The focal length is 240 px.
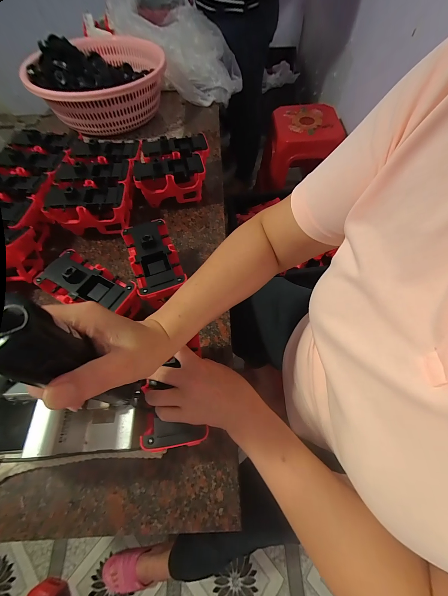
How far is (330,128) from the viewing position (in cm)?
109.2

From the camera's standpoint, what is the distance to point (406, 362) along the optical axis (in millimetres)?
167

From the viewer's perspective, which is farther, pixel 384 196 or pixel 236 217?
pixel 236 217

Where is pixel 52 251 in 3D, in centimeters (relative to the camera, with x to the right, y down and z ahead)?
(-38.3, -10.3, 54.3)

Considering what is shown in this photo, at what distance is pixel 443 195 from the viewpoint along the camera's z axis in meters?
0.151

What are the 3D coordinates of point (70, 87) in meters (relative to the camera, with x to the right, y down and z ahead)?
(-0.404, -0.554, 0.639)

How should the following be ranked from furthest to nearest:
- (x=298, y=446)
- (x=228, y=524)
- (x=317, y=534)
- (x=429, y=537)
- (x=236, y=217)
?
(x=236, y=217) → (x=228, y=524) → (x=298, y=446) → (x=317, y=534) → (x=429, y=537)

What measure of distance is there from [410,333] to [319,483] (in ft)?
0.557

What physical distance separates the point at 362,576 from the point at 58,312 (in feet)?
0.998

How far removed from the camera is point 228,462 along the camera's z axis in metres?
0.345

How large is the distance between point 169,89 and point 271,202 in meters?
0.560

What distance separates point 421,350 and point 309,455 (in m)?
0.166

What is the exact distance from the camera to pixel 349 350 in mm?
207

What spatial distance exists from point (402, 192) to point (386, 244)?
0.036 metres

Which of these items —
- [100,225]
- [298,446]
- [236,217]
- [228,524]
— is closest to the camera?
[298,446]

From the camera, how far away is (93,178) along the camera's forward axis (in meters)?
0.515

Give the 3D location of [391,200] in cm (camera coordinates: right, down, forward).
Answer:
(12.3, -7.1, 17.8)

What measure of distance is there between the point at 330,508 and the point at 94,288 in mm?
408

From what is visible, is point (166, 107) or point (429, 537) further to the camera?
point (166, 107)

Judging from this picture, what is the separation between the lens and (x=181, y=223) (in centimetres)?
57.2

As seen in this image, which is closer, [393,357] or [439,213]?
[439,213]

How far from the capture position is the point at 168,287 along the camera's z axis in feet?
1.263

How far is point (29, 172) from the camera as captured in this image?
1.777ft
